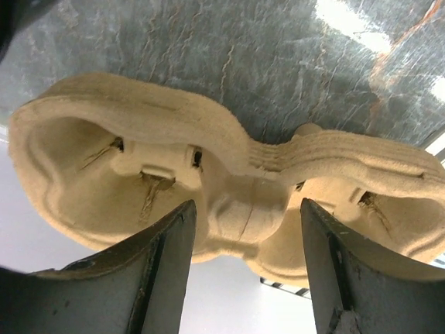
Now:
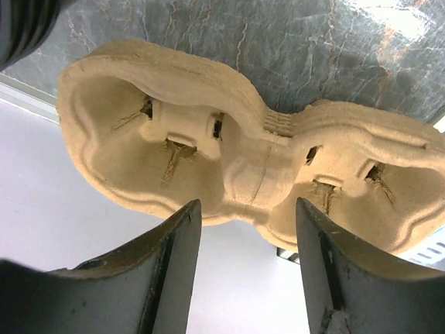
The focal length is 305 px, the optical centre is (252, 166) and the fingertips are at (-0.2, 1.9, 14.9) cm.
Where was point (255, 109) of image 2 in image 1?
[238, 144]
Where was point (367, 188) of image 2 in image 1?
[361, 212]
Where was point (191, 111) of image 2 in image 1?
[167, 144]
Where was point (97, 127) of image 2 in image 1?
[60, 169]
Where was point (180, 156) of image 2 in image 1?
[158, 189]
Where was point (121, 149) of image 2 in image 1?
[91, 187]
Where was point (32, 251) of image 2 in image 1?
out of view
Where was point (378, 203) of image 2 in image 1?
[373, 228]
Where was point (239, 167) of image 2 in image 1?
[224, 204]
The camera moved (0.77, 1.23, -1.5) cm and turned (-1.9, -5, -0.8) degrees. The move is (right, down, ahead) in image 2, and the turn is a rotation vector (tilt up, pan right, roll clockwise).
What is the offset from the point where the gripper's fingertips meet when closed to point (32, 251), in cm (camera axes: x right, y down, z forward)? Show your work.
Match in image 1: out of view, so can't triangulate
Depth by eye ≈ 21.9 cm
Right of the camera ≈ -16.1 cm
Down from the camera ≈ 6.2 cm
From the fingertips = (right, down, depth) - fingertips = (-16.1, 6.2, 21.9) - (-0.2, 1.9, 14.9) = (-15.9, 4.3, 7.0) cm
Between the fingers? no
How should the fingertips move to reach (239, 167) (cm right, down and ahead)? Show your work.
Match in image 1: (224, 204)
Lens distortion: small
Without the rotation = (224, 204) rotated by (1.9, 5, 0.8) degrees = (250, 193)
Disparity in y = 193 - 167 = 26 px
Pixels from centre = 193 - 166 = 27 px
Depth = (focal length · move down - pixels from centre · move ahead) / disparity = (305 · 1.23 - 27 · (-1.5)) / 26 = (375.15 - (-40.5)) / 26 = 415.65 / 26 = 16.0 cm
Right of the camera = (x - centre x) · depth / focal length = (239 - 252) · 16.0 / 305 = -0.7 cm
Down from the camera = (y - centre y) · depth / focal length = (167 - 166) · 16.0 / 305 = 0.1 cm
From the fingertips = (right, down, depth) - fingertips = (-0.7, 0.1, 16.0) - (-0.2, 1.9, 14.9) = (-0.5, -1.8, 1.1) cm
Between the fingers? no
